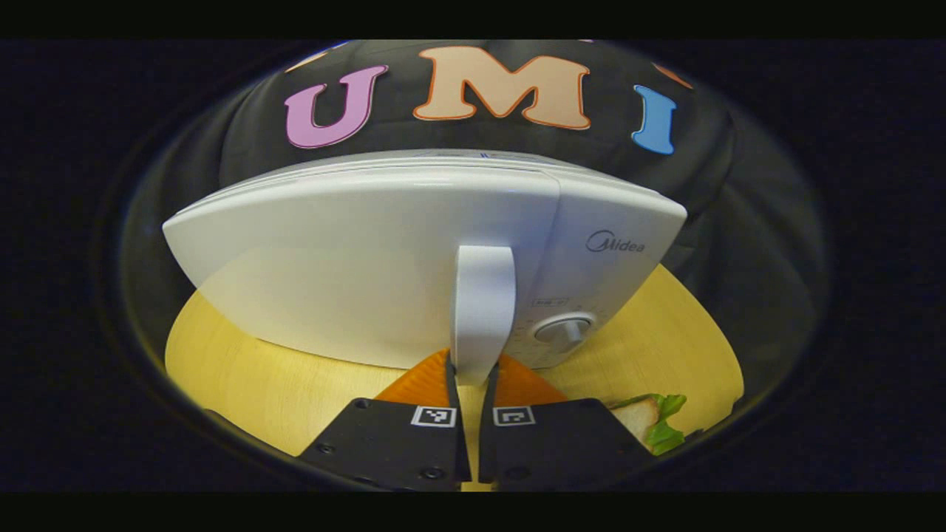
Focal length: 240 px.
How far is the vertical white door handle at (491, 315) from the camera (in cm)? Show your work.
Actual size: about 2.5 cm
Edge pixels: (453, 314), (514, 316)
Size in the image = sqrt((514 - 453)^2 + (316 - 314)^2) = 61 px
Depth = focal length * actual size / size in the image = 240 * 2.5 / 61 = 9.8 cm
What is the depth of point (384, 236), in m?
0.102
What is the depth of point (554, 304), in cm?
13.7
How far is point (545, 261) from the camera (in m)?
0.112
